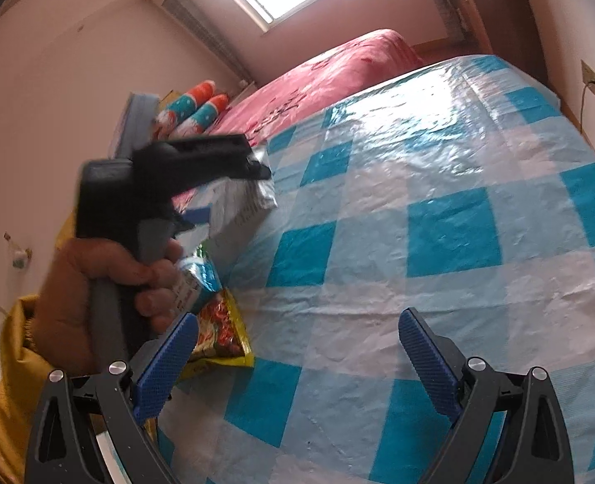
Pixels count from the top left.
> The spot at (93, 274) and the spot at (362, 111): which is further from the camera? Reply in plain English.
The spot at (362, 111), I'd say.
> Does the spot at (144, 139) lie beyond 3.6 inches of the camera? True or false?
true
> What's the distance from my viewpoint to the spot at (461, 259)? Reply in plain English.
It's roughly 4.7 inches from the lens.
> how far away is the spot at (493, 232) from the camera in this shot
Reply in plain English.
The camera is 4.4 inches from the spot at (493, 232).
